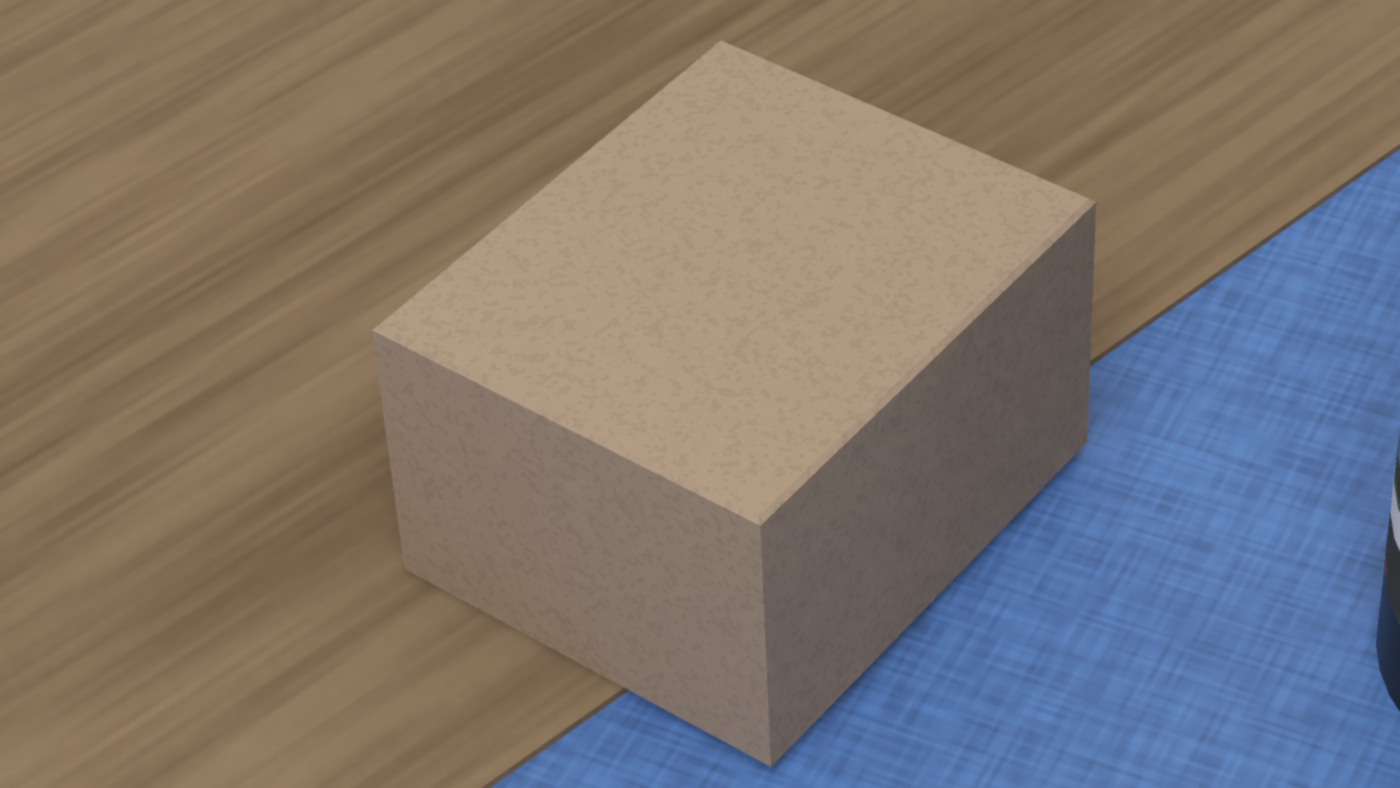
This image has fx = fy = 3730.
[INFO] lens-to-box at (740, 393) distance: 499 mm
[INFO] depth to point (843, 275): 515 mm
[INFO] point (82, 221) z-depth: 607 mm
